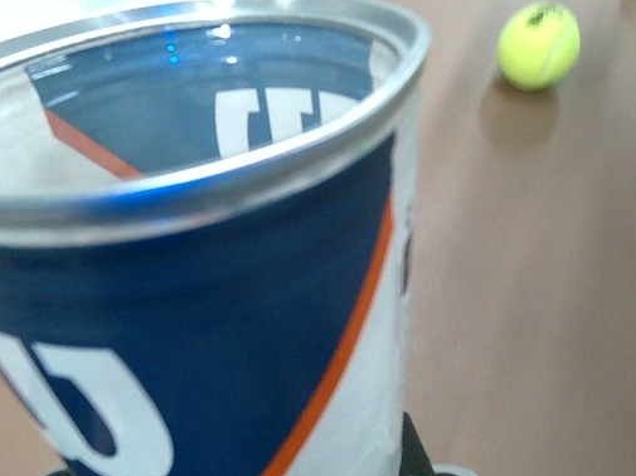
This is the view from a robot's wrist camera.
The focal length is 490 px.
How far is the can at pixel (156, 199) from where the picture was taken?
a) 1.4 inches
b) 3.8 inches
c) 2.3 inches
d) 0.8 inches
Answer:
c) 2.3 inches
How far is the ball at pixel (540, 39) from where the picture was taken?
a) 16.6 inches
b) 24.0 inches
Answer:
a) 16.6 inches
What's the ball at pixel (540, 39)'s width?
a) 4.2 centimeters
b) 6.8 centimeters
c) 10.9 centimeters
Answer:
b) 6.8 centimeters
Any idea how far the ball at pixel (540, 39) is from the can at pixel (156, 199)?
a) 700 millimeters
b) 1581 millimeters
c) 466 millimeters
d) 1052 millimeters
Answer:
c) 466 millimeters
